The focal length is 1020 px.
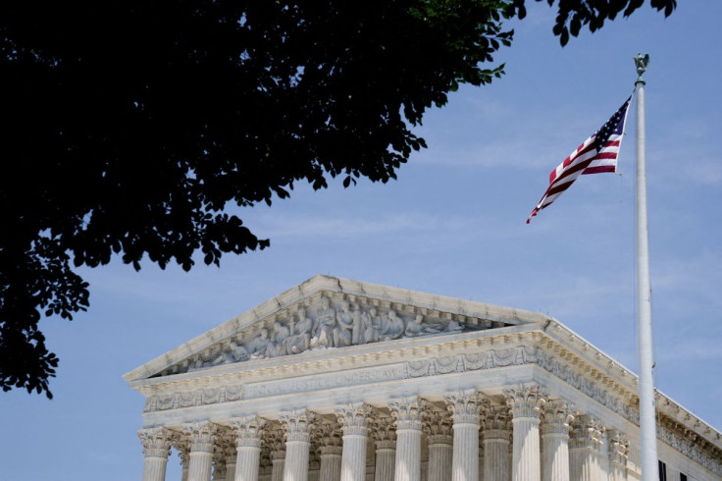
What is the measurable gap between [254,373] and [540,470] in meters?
13.2

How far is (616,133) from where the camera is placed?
27.8m

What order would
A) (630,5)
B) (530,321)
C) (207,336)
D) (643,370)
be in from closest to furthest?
(630,5) → (643,370) → (530,321) → (207,336)

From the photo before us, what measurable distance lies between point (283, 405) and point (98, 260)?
3027 centimetres

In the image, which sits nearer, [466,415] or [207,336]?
[466,415]

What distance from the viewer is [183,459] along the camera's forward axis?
160ft

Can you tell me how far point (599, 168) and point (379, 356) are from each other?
1596cm

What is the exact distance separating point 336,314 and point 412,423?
241 inches

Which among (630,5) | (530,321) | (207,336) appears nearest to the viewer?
(630,5)

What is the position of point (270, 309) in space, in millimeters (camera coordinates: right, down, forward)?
(-4003, 3051, 45094)

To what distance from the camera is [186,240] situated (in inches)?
563

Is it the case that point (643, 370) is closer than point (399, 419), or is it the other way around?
point (643, 370)

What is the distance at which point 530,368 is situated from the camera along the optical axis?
1479 inches

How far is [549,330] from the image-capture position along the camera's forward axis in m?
37.9

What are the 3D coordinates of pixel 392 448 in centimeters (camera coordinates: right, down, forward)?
(136, 886, 4366)

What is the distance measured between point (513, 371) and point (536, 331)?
1767 mm

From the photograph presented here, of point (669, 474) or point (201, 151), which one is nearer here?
point (201, 151)

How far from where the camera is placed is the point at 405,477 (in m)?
39.1

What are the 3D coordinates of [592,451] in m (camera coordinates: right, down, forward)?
(9.16, 8.34, 40.53)

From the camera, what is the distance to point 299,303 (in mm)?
44562

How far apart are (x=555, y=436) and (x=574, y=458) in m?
2.72

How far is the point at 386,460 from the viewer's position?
4372cm

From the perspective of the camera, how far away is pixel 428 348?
3997 centimetres
